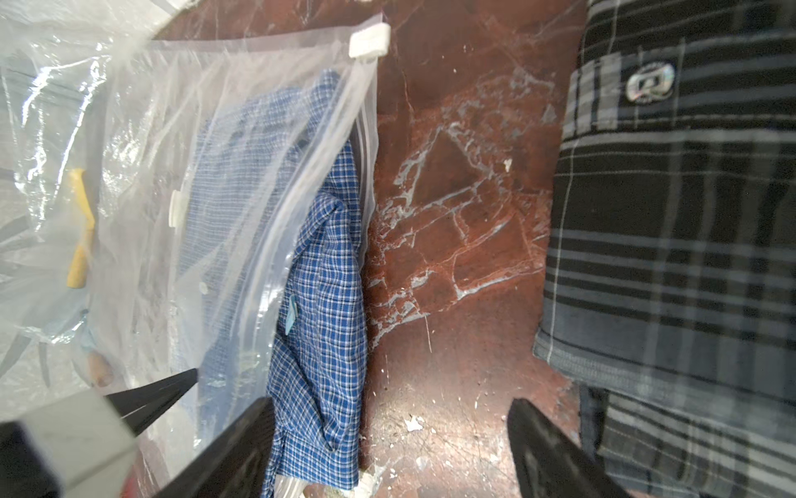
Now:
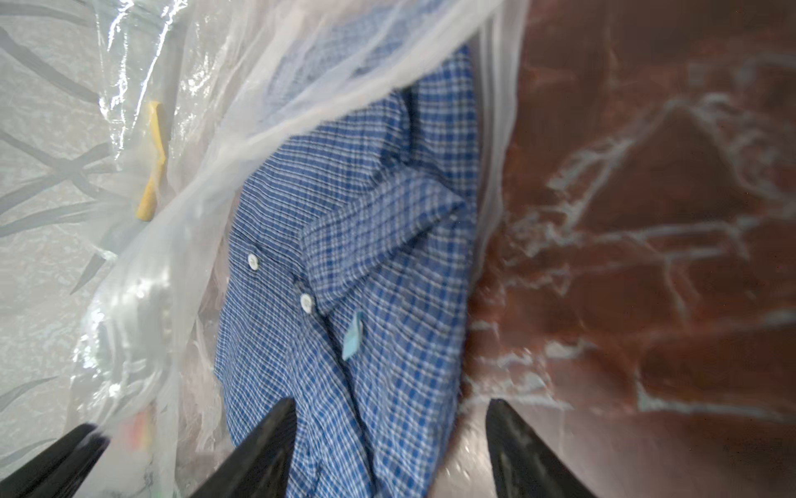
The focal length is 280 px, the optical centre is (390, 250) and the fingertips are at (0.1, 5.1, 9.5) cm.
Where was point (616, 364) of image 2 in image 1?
[444, 278]
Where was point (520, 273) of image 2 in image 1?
[390, 240]
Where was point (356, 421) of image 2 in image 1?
[304, 381]
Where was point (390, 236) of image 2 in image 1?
[302, 234]
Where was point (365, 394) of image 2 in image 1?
[307, 358]
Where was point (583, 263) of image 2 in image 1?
[418, 225]
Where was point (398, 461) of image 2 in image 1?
[335, 393]
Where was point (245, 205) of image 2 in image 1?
[190, 243]
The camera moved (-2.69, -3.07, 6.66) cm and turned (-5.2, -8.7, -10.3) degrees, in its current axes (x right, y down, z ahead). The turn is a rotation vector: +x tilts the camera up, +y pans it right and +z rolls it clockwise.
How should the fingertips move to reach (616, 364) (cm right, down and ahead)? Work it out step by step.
In image 1: (444, 278)
Lens distortion: small
Corrected for the turn = (444, 278) rotated by (5.2, 8.7, 10.3) degrees = (485, 267)
Disparity in x = 485 − 616 = -131 px
Pixels from centre = 485 − 390 = 95 px
Depth = (focal length × move right − pixels from centre × move ahead) ÷ disparity = (280 × (-2.69) − 95 × 6.66) ÷ (-131) = (-753.2 − 632.7) ÷ (-131) = -1385.9 ÷ (-131) = 10.6 cm
Right of the camera ≈ 8.6 cm
Down from the camera ≈ 4.1 cm
From the fingertips = (right, down, depth) − fingertips = (8.6, 4.1, 10.6) − (0.1, 5.1, 9.5) = (8.5, -1.0, 1.1) cm
Would closing now pinch that exact spot? no
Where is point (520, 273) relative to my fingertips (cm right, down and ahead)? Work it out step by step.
In image 1: (390, 240)
Lens distortion: small
Corrected for the turn = (390, 240) rotated by (5.2, 8.7, 10.3) degrees = (437, 218)
Disparity in x = 437 − 520 = -83 px
Pixels from centre = 437 − 390 = 47 px
Depth = (focal length × move right − pixels from centre × move ahead) ÷ disparity = (280 × (-2.69) − 47 × 6.66) ÷ (-83) = (-753.2 − 313.02) ÷ (-83) = -1066.22 ÷ (-83) = 12.8 cm
Right of the camera = (x − centre x) × depth ÷ focal length = (520 − 390) × 12.8 ÷ 280 = 5.9 cm
Down from the camera = (y − centre y) × depth ÷ focal length = (273 − 250) × 12.8 ÷ 280 = 1.1 cm
From the fingertips = (right, down, depth) − fingertips = (5.9, 1.1, 12.8) − (0.1, 5.1, 9.5) = (5.8, -4.0, 3.3) cm
Would closing now pinch that exact spot? no
